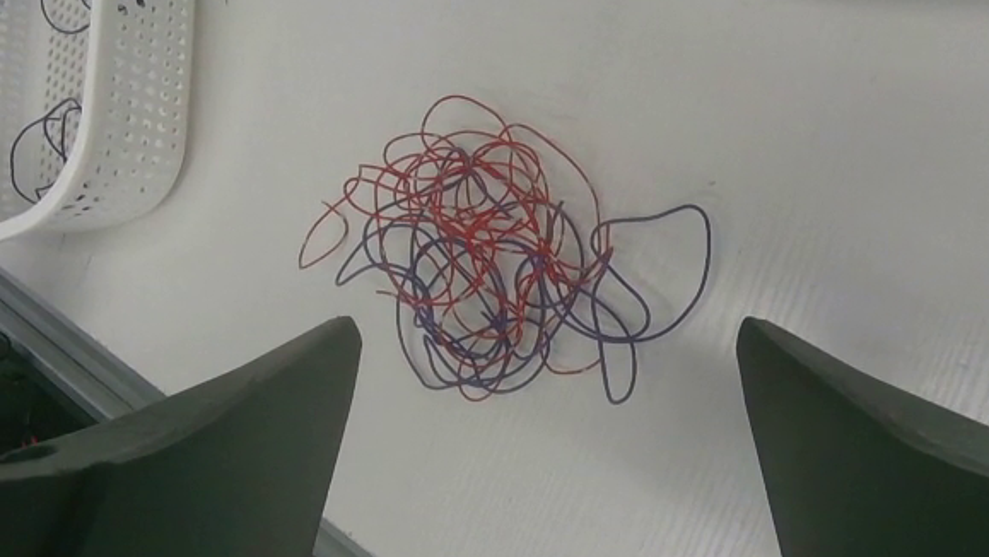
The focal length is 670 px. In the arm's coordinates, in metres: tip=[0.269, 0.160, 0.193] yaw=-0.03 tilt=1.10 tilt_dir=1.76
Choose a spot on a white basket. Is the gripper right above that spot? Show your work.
White basket: pixel (127, 69)
Going straight down, the gripper lands at: (699, 365)
Gap right in the picture ≈ -0.340 m
Gap up in the picture ≈ 0.187 m
Picture right, in the arm's axes = (cos(yaw), sin(yaw)) = (cos(-0.03), sin(-0.03)) = (1.000, -0.030)
Picture up, in the arm's axes = (-sin(yaw), cos(yaw)) = (0.030, 1.000)
Move = gap right · picture right + gap up · picture up = -0.340 · (1.000, -0.030) + 0.187 · (0.030, 1.000) = (-0.334, 0.197) m
Target = tip + move = (0.269, 0.160) + (-0.334, 0.197) = (-0.065, 0.357) m
Length of the move = √((-0.334)² + 0.197²) = 0.388 m
Lined up (within 0.02 m)? 0.388 ≥ 0.02, so no
